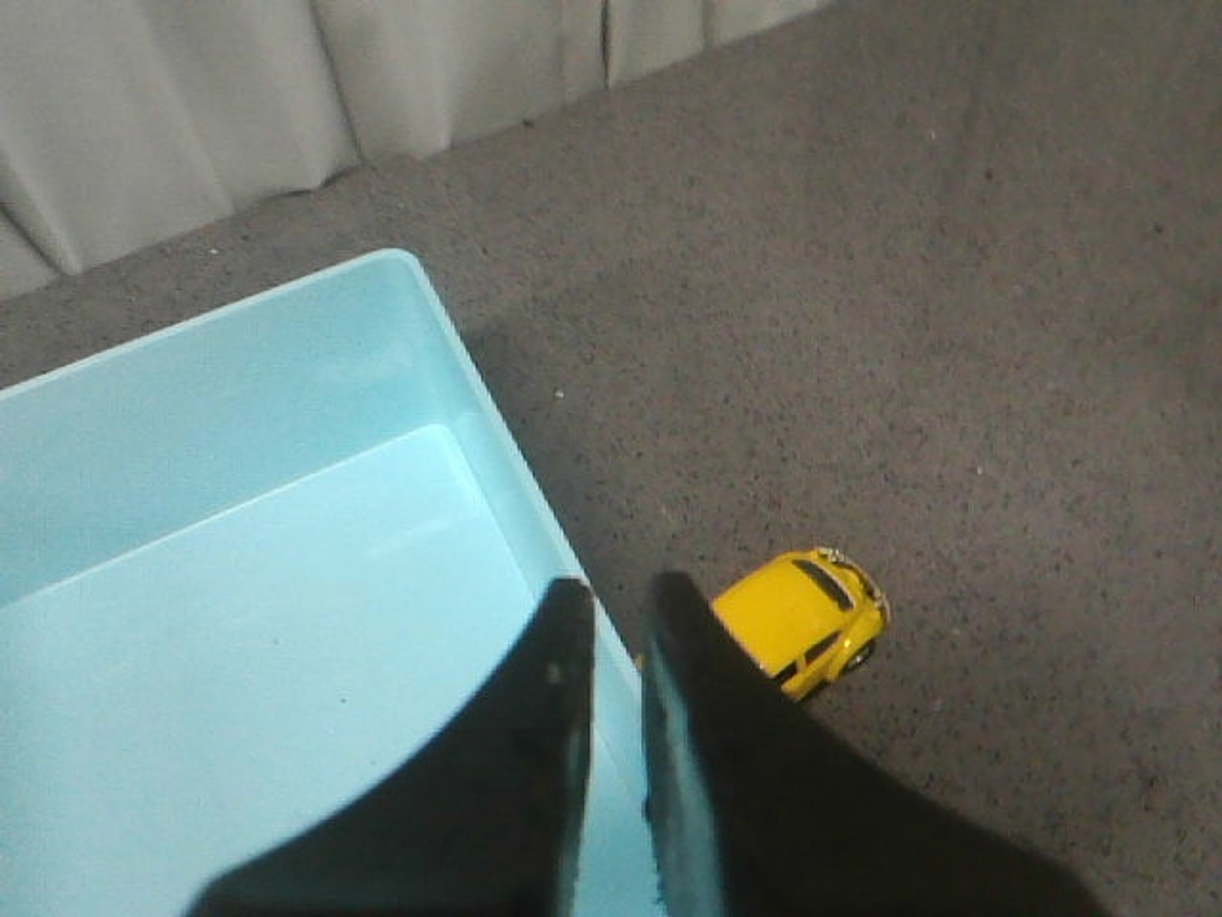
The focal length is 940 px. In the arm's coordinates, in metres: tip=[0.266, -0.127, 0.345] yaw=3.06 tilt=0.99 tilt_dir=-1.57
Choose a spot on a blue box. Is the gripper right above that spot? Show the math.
Blue box: at (281, 535)
Spot straight below the gripper: below the image
Gap right in the image ≈ -0.166 m
Gap up in the image ≈ 0.156 m
Image right, in the arm's axes = (cos(yaw), sin(yaw)) = (cos(3.06), sin(3.06)) = (-0.997, 0.082)
Image up, in the arm's axes = (-sin(yaw), cos(yaw)) = (-0.082, -0.997)
Move = gap right · image right + gap up · image up = -0.166 · (-0.997, 0.082) + 0.156 · (-0.082, -0.997) = (0.153, -0.169) m
Target = tip + move = (0.266, -0.127) + (0.153, -0.169) = (0.419, -0.296) m
Distance to move = √(0.153² + (-0.169)²) = 0.228 m
Lined up (within 0.02 m)? 0.228 ≥ 0.02, so no
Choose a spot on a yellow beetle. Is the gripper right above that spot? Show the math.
Yellow beetle: at (808, 616)
Spot straight below the gripper: below the image
Gap right in the image ≈ 0.049 m
Gap up in the image ≈ 0.097 m
Image right, in the arm's axes = (cos(yaw), sin(yaw)) = (cos(3.06), sin(3.06)) = (-0.997, 0.082)
Image up, in the arm's axes = (-sin(yaw), cos(yaw)) = (-0.082, -0.997)
Move = gap right · image right + gap up · image up = 0.049 · (-0.997, 0.082) + 0.097 · (-0.082, -0.997) = (-0.057, -0.093) m
Target = tip + move = (0.266, -0.127) + (-0.057, -0.093) = (0.209, -0.220) m
Distance to move = √((-0.057)² + (-0.093)²) = 0.109 m
Lined up (within 0.02 m)? 0.109 ≥ 0.02, so no
